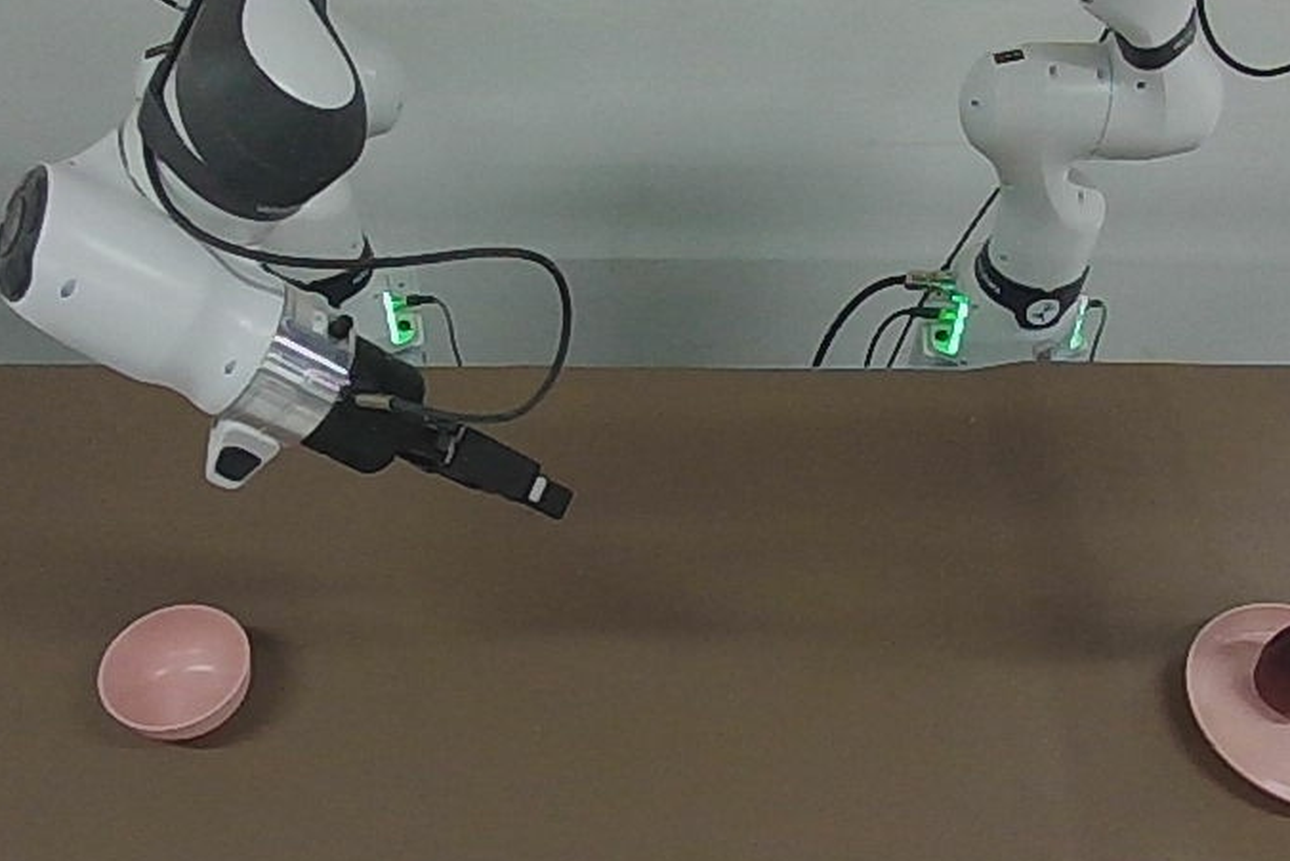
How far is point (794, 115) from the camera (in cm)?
172.5
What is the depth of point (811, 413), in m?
1.208
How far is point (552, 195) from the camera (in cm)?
183.3
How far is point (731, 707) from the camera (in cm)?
99.8
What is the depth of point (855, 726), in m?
0.991
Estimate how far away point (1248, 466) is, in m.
1.162
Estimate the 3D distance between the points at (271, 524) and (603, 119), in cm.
92.7
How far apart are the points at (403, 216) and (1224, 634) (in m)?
1.364
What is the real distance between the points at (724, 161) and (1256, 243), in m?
0.904
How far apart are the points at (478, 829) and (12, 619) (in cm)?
47.3
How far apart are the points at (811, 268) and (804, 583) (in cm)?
102.4
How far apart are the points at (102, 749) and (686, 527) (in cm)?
54.2
